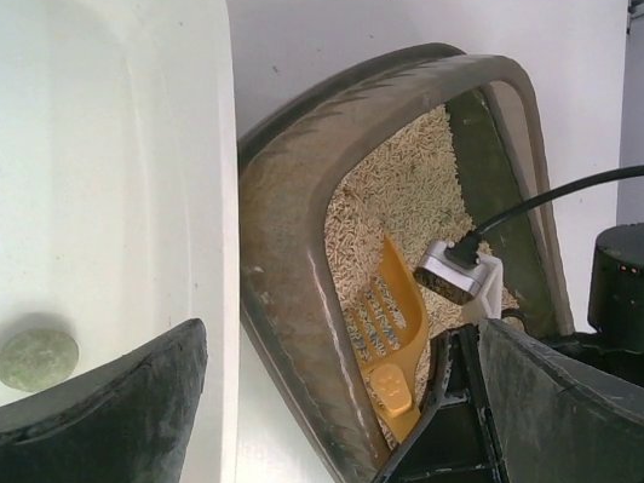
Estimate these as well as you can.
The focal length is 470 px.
Q: If the end effector travels 9 inches straight along where it's pointed, does it stop short of the white tub at (98, 180)?
(A) Yes
(B) No
A: (B)
Q: How far are the fingers' ends from the yellow scoop at (402, 332)?
(A) 16.0 inches
(B) 10.2 inches
(C) 6.4 inches
(D) 4.1 inches
A: (C)
Q: From the wrist camera, does the white tub at (98, 180) show up left or right of the gripper?
(A) left
(B) right
A: (A)
